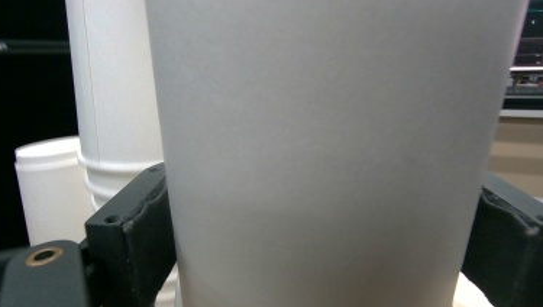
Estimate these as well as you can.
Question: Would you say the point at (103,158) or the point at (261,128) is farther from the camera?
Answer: point at (103,158)

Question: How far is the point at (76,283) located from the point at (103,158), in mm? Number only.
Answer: 138

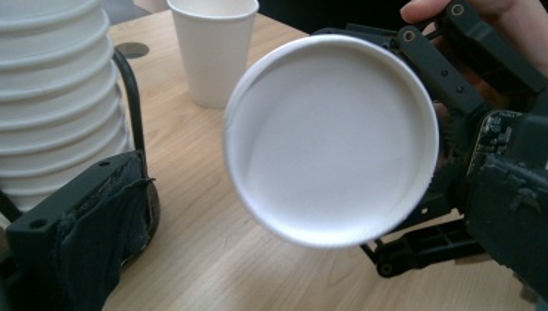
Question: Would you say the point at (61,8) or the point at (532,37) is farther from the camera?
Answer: point at (532,37)

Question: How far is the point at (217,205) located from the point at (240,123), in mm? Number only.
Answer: 191

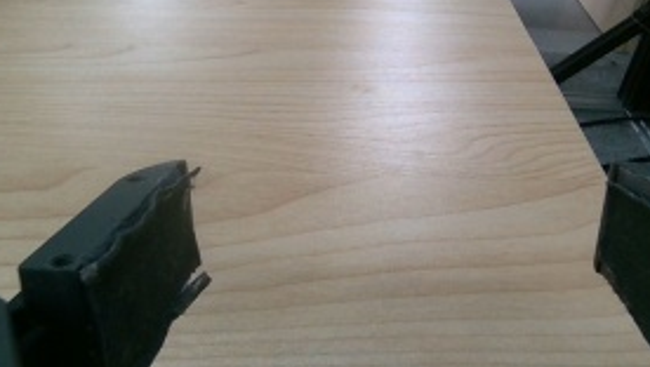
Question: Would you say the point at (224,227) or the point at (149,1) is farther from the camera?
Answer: point at (149,1)

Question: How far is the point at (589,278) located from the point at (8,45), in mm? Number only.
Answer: 292

